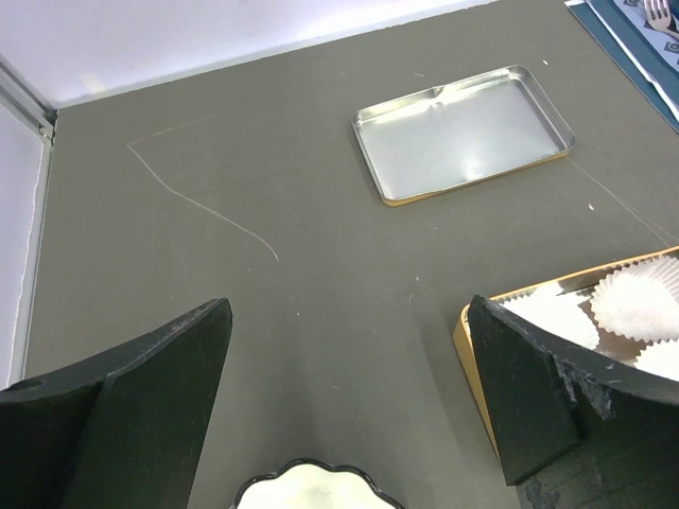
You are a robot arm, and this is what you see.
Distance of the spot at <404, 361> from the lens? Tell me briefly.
32.5 cm or so.

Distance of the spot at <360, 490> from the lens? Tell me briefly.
25.7 cm or so.

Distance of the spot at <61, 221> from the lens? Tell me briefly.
42.8 cm or so.

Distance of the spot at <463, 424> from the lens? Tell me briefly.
30.0 cm or so.

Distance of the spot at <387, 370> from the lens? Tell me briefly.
32.3 cm or so.

